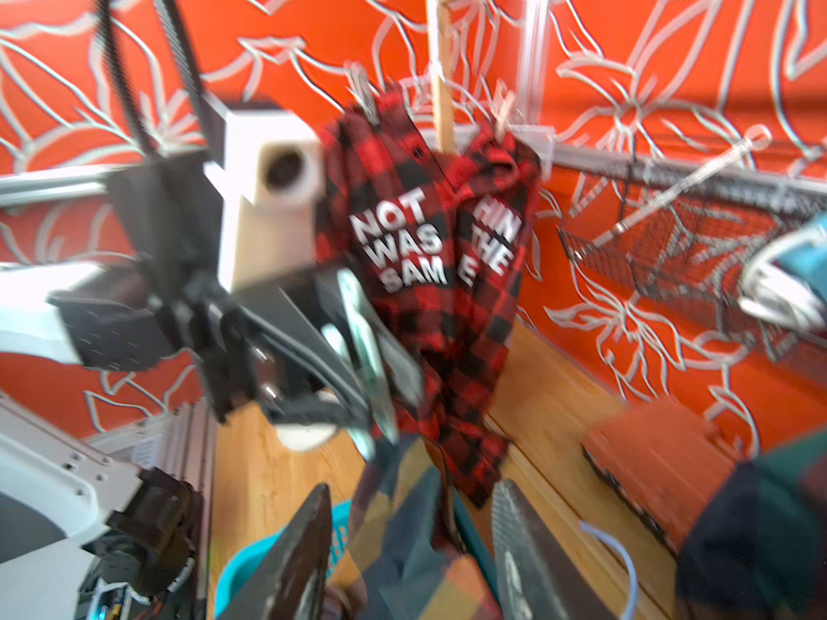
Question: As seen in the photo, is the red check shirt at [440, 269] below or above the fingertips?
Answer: In the photo, the red check shirt at [440, 269] is above the fingertips.

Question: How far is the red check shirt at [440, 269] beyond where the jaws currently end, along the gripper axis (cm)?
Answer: 40.2cm or so.

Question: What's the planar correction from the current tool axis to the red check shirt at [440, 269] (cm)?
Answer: The gripper should go 3.1cm right and 9.4cm down.

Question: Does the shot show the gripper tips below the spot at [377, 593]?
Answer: No.

